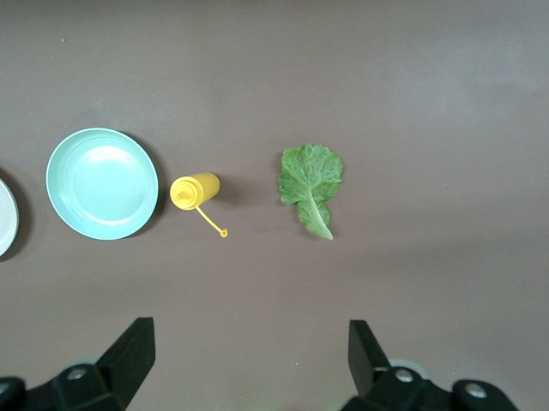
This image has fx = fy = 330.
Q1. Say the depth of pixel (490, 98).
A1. 576 millimeters.

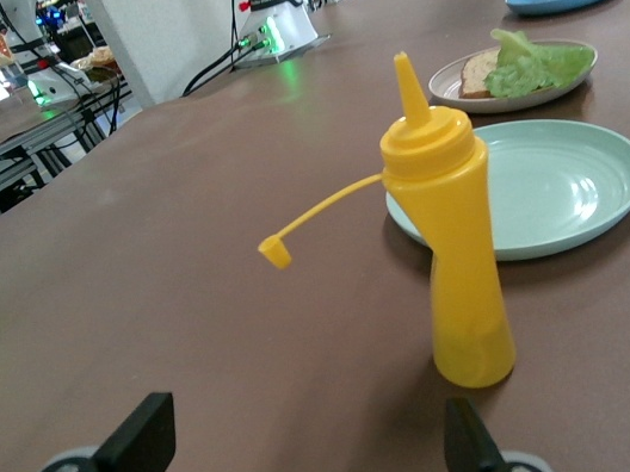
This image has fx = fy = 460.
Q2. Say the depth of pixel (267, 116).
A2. 780 millimeters.

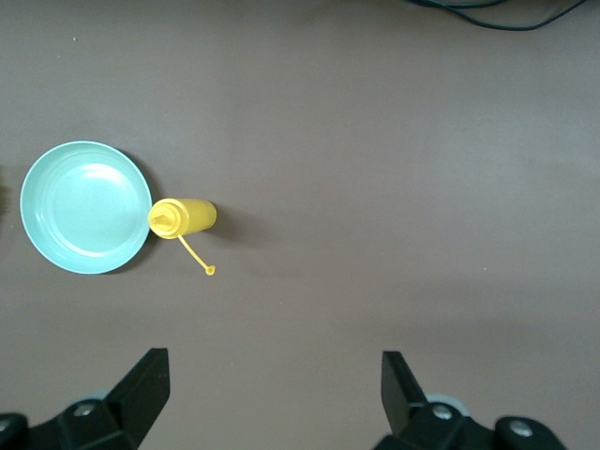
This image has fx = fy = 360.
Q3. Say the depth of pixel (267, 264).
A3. 564 millimeters.

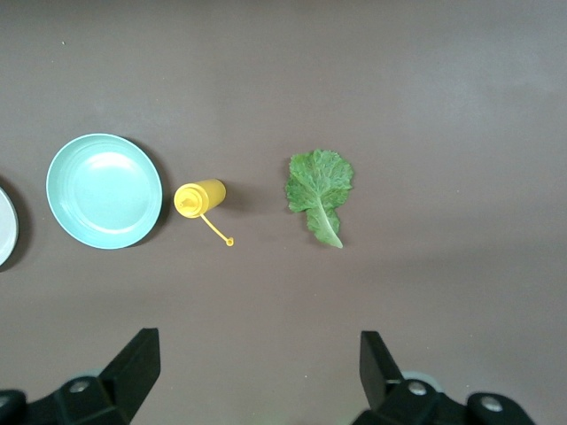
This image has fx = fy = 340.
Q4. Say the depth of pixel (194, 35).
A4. 562 millimeters.

